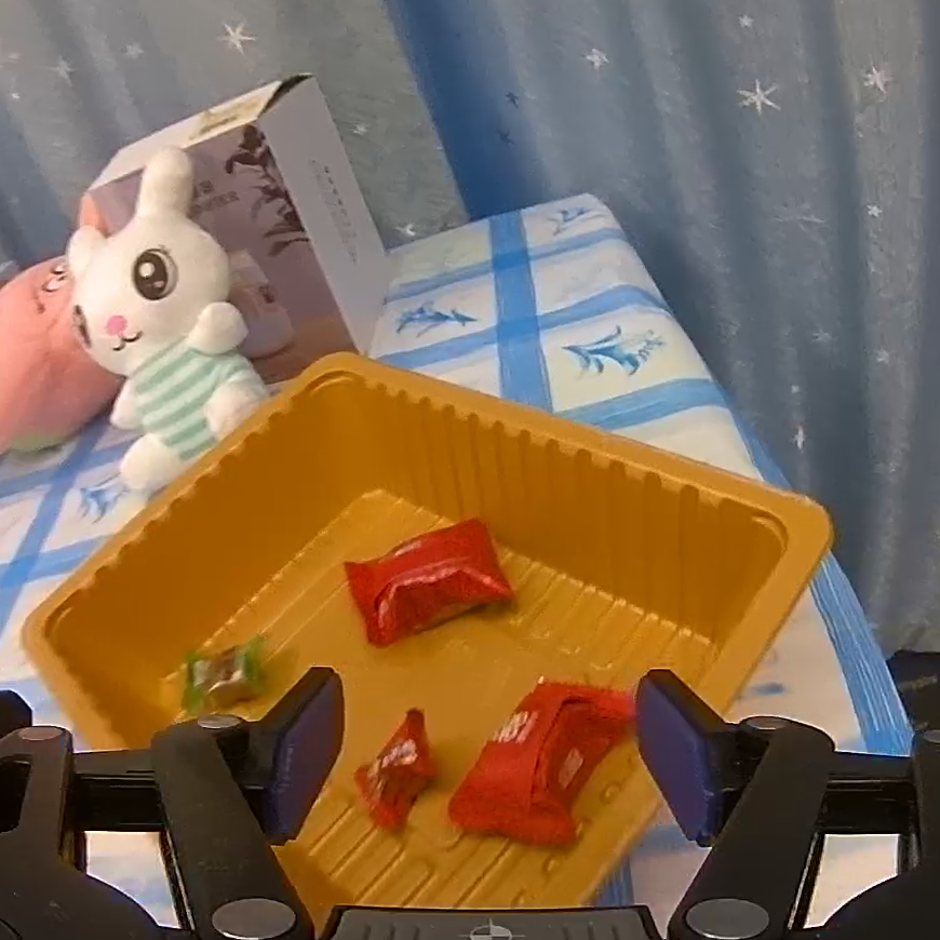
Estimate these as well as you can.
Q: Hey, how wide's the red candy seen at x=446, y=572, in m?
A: It's about 0.037 metres across.
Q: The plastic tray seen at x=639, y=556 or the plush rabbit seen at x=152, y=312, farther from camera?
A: The plush rabbit is the more distant one.
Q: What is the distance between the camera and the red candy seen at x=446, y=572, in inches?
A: 13.0 inches, roughly.
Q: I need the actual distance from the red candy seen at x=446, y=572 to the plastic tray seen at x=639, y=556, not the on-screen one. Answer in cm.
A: approx 7.8 centimetres
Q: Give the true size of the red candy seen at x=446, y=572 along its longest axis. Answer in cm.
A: Around 6.1 centimetres long.
